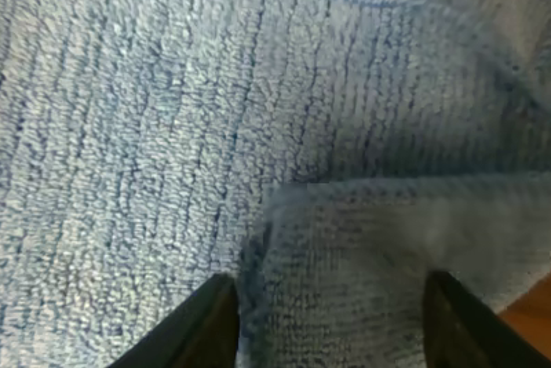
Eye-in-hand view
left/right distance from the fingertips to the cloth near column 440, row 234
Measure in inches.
Something like 1.0 inches right.
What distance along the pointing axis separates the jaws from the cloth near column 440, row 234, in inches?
Estimated 0.4 inches.
